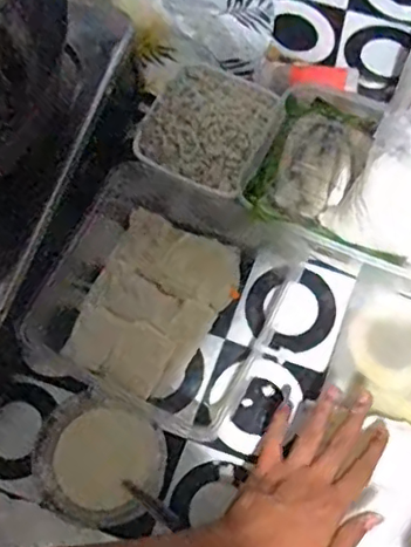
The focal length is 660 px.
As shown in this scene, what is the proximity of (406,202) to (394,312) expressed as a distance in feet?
0.430

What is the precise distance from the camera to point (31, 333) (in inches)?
24.17

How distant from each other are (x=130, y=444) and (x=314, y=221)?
256 millimetres

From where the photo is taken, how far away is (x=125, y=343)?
613 mm

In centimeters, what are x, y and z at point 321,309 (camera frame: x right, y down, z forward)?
(11.1, 3.5, 62.6)

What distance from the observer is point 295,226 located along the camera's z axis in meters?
0.591

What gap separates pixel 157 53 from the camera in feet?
2.416

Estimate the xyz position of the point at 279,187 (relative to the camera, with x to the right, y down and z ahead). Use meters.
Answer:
(0.066, -0.076, 0.588)

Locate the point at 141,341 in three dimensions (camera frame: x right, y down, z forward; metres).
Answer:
(-0.060, 0.063, 0.610)

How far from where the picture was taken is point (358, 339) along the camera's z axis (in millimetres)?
615

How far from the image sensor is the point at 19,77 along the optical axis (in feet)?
1.852

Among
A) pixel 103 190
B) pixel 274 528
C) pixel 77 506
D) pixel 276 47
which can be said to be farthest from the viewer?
pixel 276 47

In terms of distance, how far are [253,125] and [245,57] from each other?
0.144m

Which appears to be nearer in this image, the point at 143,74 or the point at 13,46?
the point at 13,46

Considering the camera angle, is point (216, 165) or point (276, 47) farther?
point (276, 47)

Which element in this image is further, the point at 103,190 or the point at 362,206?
the point at 103,190

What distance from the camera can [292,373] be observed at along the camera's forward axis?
1.987ft

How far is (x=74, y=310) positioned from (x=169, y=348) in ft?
0.339

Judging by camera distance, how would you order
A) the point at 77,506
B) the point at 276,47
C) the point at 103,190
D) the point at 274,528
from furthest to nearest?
1. the point at 276,47
2. the point at 103,190
3. the point at 77,506
4. the point at 274,528

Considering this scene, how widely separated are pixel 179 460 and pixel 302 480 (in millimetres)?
127

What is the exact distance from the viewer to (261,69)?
69.3 centimetres

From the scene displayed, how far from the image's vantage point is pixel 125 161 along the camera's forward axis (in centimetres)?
61.9

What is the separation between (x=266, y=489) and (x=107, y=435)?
150 millimetres
